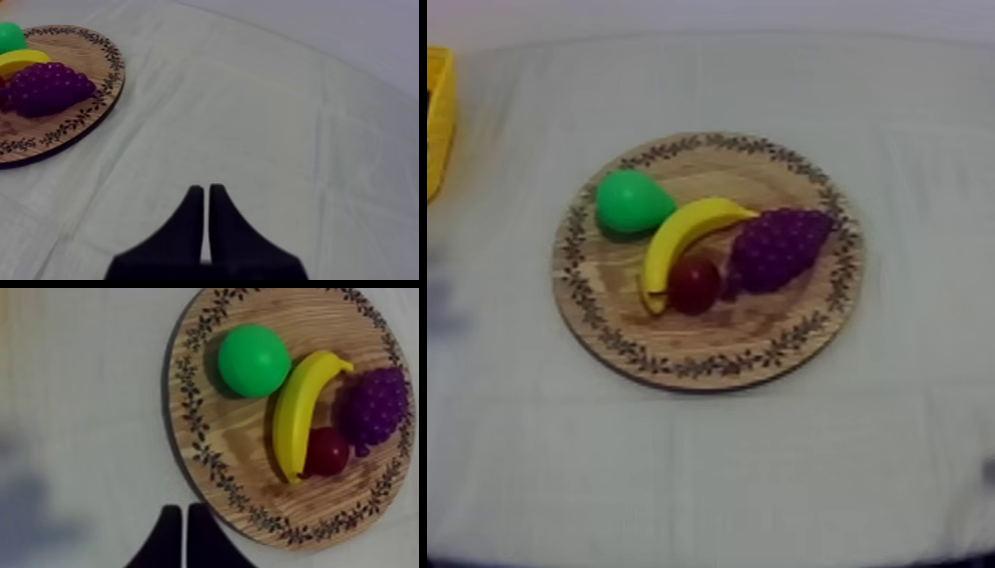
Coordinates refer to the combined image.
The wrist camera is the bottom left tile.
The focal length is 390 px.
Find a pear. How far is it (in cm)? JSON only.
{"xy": [254, 359], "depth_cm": 33.8}
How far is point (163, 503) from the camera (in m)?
0.366
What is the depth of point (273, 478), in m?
0.394
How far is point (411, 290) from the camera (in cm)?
48.0
